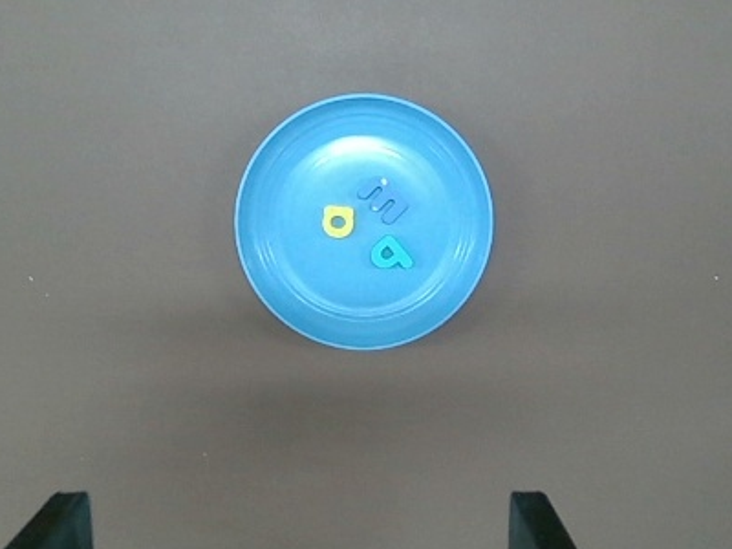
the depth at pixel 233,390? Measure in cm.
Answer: 58.5 centimetres
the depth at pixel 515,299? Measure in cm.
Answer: 57.9 centimetres
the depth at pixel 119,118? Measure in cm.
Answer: 54.5 centimetres
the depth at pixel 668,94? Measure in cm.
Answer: 55.4 centimetres
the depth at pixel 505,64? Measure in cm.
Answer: 54.7 centimetres
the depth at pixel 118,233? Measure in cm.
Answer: 56.1 centimetres
